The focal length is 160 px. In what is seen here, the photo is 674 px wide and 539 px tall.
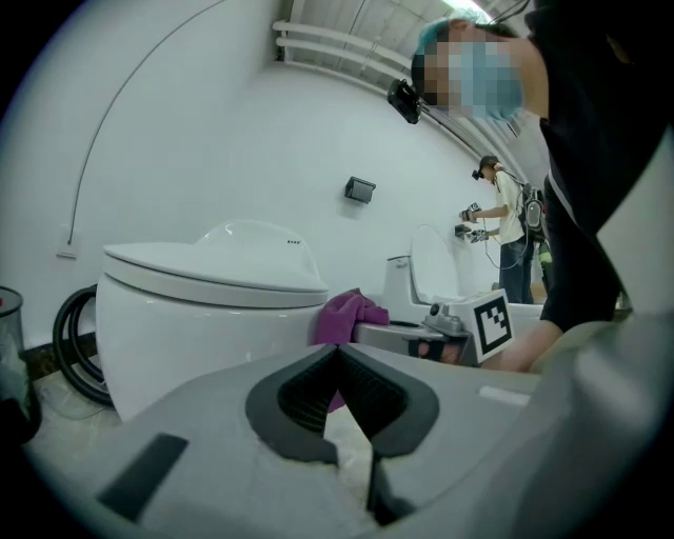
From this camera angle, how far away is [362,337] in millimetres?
176

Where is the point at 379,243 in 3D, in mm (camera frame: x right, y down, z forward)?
(294, -161, 1059)

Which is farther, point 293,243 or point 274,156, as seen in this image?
point 274,156

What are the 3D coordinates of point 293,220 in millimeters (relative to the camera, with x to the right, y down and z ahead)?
(-259, -280, 913)

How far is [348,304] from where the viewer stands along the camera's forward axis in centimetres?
19.2

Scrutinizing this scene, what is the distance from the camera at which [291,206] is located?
0.91 metres

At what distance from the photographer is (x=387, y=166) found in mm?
1130

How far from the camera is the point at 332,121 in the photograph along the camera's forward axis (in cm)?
103.3

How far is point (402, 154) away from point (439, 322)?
156.0 cm

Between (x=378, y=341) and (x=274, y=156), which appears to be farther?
(x=274, y=156)

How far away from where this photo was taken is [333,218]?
0.98 metres

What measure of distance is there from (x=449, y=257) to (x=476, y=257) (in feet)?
3.47

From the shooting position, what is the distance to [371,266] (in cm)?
102.7

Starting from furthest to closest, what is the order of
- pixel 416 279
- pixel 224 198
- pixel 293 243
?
pixel 224 198 > pixel 416 279 > pixel 293 243

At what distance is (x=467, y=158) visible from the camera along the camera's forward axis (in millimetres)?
1577

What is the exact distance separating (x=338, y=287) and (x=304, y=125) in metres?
1.24

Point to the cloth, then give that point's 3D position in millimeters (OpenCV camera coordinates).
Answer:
(348, 317), at (14, 60, 185)

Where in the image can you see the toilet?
(212, 306)

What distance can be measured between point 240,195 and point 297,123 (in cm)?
73.1
